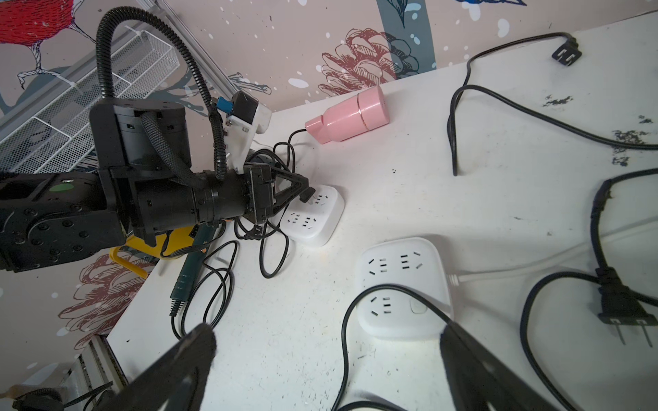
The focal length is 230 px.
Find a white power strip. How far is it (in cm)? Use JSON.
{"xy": [309, 220], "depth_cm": 37.0}
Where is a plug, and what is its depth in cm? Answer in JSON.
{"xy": [567, 53], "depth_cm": 31.5}
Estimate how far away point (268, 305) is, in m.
0.359
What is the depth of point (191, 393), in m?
0.082
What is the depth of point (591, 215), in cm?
21.4
